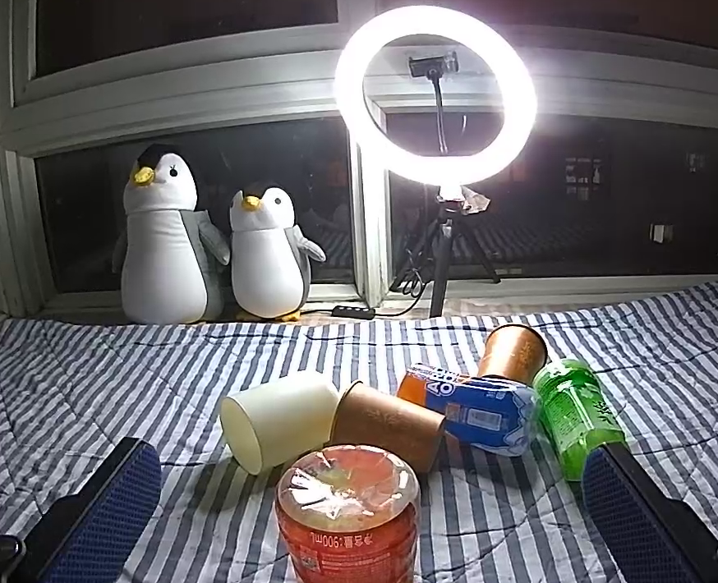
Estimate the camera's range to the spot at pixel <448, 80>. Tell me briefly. It's 696 mm away.
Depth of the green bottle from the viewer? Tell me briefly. About 390 mm.
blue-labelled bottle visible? Yep.
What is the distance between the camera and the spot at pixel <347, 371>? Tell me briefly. Looks like 617 mm.
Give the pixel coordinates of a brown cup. <388, 425>
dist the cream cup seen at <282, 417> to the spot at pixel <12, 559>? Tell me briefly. ~367 mm
